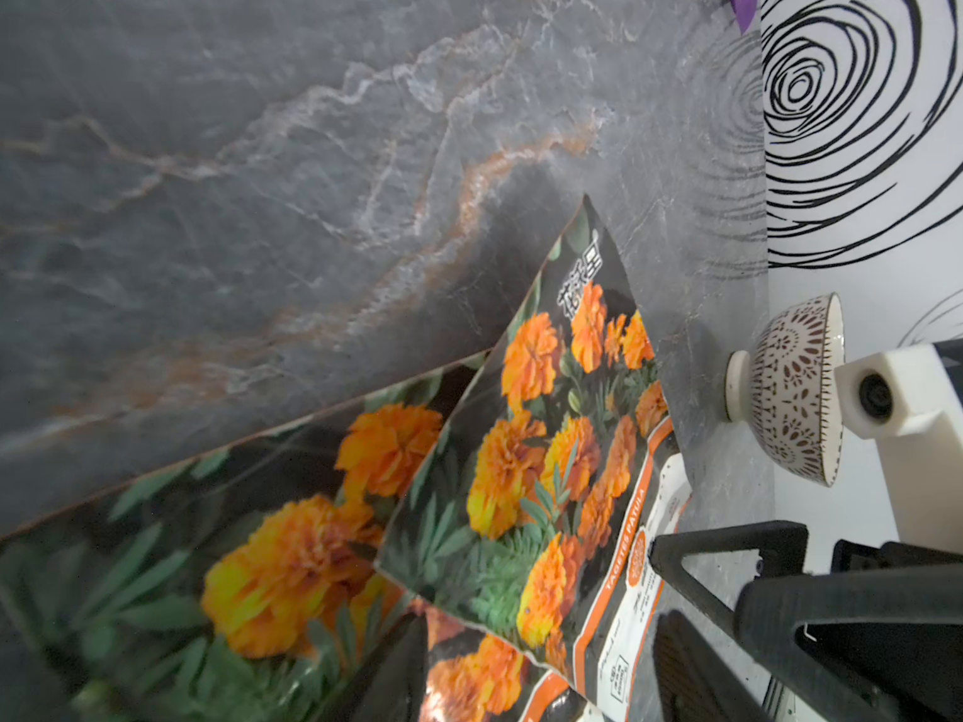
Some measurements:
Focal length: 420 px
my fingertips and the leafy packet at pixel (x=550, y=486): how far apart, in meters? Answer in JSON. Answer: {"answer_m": 0.033}
